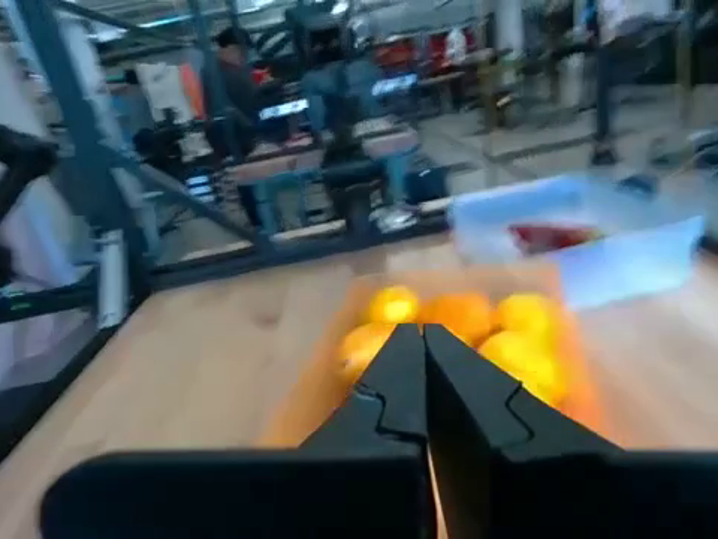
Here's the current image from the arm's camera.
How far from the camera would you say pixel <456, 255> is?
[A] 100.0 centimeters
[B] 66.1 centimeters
B
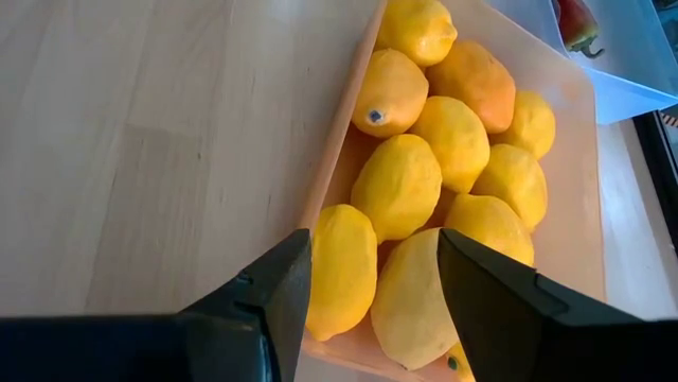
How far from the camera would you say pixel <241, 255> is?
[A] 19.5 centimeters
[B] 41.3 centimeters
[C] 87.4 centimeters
A
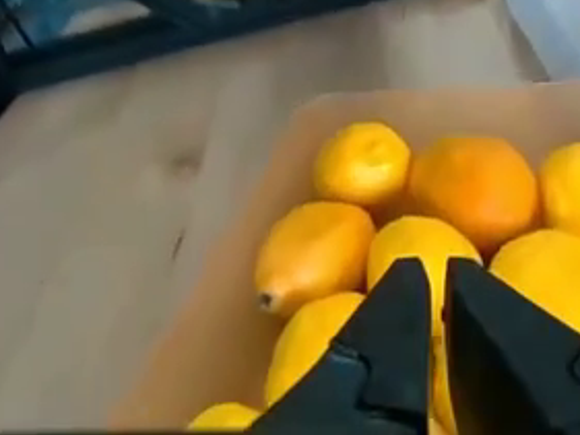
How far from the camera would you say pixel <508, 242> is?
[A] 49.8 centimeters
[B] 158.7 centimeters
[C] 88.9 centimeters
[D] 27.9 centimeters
D
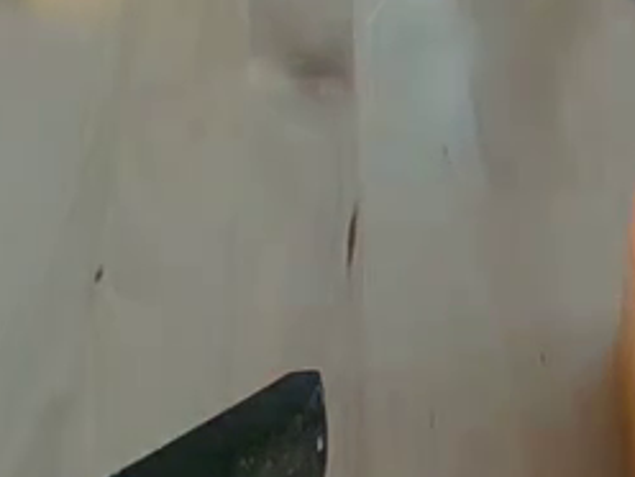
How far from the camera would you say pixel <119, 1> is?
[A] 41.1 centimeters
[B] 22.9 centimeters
A
